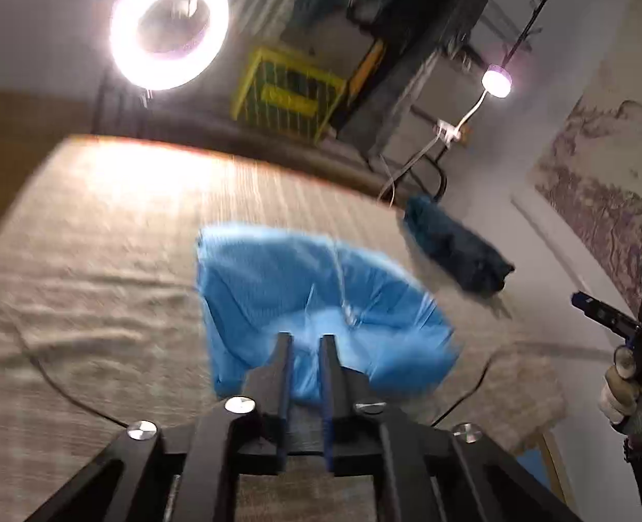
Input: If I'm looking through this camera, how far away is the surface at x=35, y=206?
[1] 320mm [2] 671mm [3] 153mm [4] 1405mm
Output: [1]
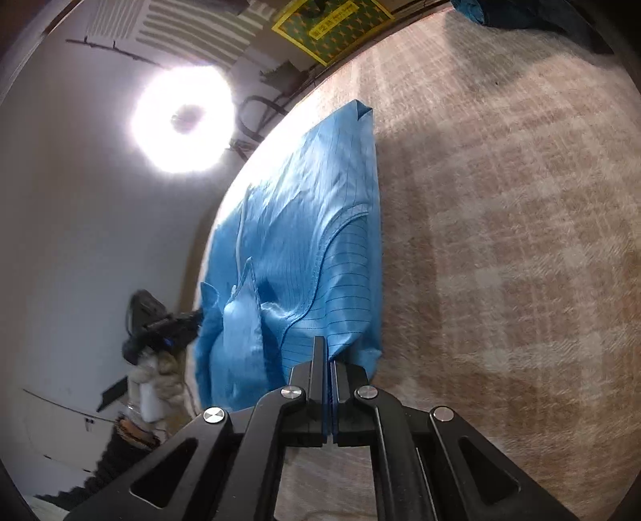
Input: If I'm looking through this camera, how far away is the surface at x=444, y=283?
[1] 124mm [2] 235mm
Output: [1]
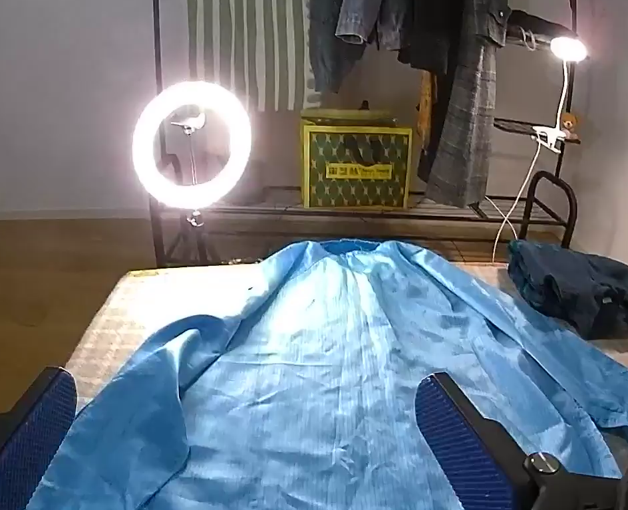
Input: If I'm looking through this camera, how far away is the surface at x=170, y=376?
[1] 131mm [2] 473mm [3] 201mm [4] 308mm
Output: [2]
